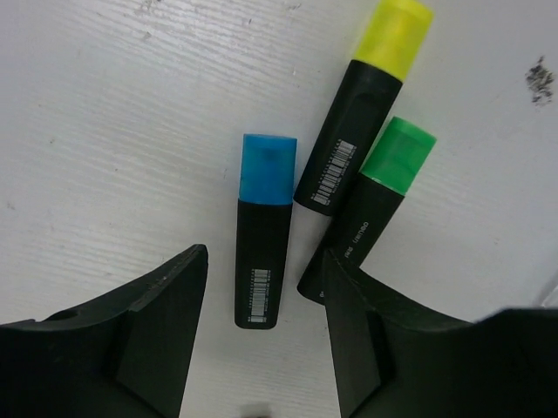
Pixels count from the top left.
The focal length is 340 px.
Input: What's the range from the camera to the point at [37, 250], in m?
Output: Around 0.179m
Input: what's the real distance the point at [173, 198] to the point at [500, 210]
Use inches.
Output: Around 7.2in
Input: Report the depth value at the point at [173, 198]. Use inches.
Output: Around 7.0in
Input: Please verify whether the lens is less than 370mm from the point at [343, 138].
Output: Yep
